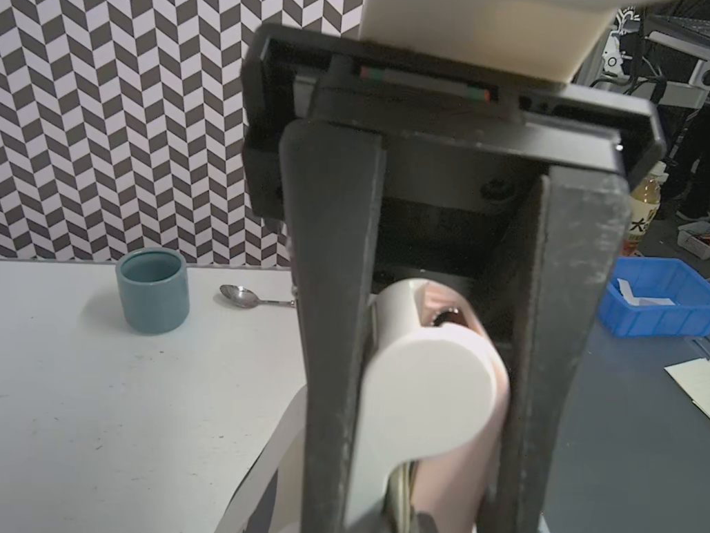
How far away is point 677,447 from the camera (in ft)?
1.753

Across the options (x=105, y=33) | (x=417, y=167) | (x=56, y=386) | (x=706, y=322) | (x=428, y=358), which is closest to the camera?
(x=428, y=358)

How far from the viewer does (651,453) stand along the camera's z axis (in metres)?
0.523

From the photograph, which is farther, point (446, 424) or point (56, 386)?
point (56, 386)

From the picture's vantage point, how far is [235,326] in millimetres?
604

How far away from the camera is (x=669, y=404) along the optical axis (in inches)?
23.10

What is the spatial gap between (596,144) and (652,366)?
2.212 ft

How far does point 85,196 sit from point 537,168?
0.739m

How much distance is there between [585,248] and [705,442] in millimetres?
622

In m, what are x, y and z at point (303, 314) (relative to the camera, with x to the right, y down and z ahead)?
(-0.010, 0.009, 0.092)

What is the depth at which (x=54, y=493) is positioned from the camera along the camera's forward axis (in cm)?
42.4

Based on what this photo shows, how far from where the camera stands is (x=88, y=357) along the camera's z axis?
541 millimetres

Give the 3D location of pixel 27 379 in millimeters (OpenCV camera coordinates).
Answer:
(-345, 113, 511)

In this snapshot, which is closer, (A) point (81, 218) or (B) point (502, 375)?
(B) point (502, 375)

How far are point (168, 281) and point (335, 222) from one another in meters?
0.508

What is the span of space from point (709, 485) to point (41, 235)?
36.81 inches

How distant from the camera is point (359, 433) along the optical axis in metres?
0.090

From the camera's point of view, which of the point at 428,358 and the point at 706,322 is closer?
the point at 428,358

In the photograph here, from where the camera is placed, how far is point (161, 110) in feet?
2.094

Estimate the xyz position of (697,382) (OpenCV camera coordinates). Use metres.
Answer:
(0.483, 0.151, 0.625)

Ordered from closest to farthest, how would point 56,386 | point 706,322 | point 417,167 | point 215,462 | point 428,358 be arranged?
point 428,358 < point 417,167 < point 215,462 < point 56,386 < point 706,322

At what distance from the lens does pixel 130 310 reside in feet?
1.864

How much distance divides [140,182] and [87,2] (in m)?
0.222
